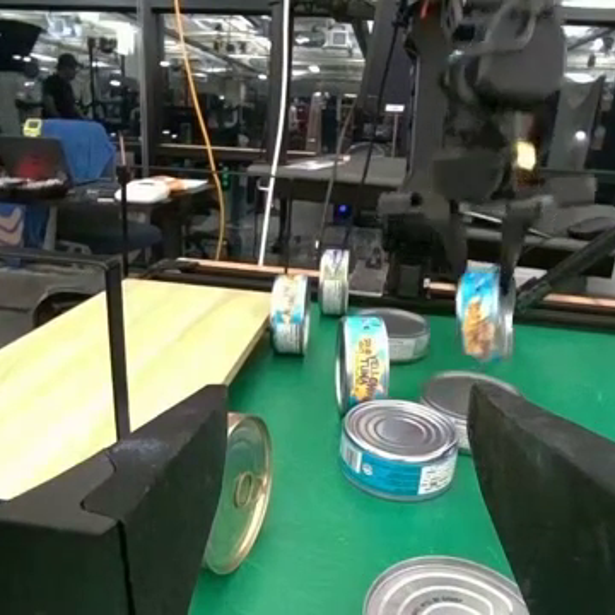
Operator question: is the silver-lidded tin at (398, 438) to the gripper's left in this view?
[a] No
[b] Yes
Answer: a
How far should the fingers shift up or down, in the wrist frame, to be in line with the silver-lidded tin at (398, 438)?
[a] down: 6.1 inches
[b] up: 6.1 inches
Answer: a
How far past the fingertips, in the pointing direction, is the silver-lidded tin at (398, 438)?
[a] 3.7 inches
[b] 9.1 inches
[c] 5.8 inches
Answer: b
